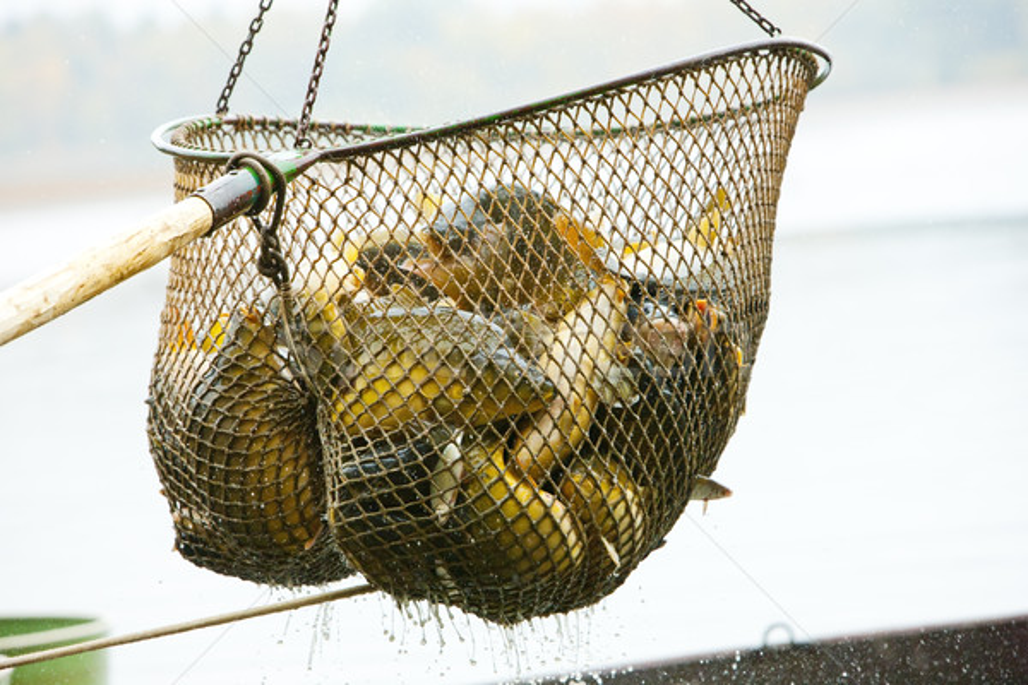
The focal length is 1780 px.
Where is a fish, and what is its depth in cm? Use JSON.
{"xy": [247, 463], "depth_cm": 204.5}
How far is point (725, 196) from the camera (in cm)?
213.0
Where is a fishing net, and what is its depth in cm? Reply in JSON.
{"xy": [478, 339], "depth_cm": 192.3}
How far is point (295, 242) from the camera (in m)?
1.976
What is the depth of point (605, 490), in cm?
198.3
